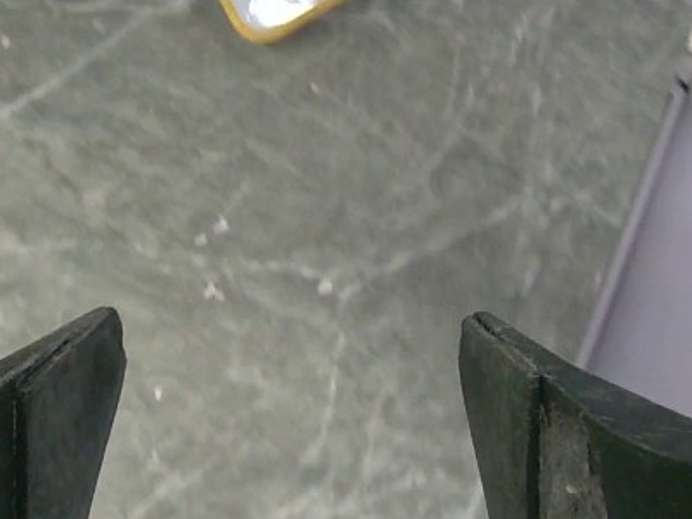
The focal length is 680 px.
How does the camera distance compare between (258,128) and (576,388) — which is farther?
(258,128)

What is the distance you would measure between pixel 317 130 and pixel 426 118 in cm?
8.4

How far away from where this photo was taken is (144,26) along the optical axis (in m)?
0.414

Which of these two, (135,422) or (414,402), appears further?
(414,402)

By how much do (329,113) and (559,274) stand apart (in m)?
0.211

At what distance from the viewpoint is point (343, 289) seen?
44.7 centimetres

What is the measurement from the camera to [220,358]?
412 mm

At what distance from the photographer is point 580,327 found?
1.698 ft

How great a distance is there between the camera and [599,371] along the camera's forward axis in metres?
0.541

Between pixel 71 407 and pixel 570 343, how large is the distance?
45.4 centimetres

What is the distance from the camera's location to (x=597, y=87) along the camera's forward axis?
54.8 cm

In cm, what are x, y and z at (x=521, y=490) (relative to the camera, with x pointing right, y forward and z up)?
(2.8, 11.0, -3.7)

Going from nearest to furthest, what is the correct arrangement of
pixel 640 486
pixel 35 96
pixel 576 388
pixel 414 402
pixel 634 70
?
pixel 640 486 → pixel 576 388 → pixel 35 96 → pixel 414 402 → pixel 634 70

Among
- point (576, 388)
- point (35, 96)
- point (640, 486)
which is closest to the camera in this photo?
point (640, 486)

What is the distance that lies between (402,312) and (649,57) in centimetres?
31.9

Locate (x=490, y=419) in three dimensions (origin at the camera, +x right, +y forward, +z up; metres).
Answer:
(0.027, 0.128, -0.029)

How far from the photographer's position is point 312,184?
44.6 cm

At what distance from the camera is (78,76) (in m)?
0.396

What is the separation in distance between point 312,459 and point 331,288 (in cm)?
10.8

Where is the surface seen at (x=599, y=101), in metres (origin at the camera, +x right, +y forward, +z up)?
(0.202, 0.548, 0.127)

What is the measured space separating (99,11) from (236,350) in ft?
0.734

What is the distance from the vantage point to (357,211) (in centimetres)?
45.7

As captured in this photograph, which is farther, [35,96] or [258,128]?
[258,128]
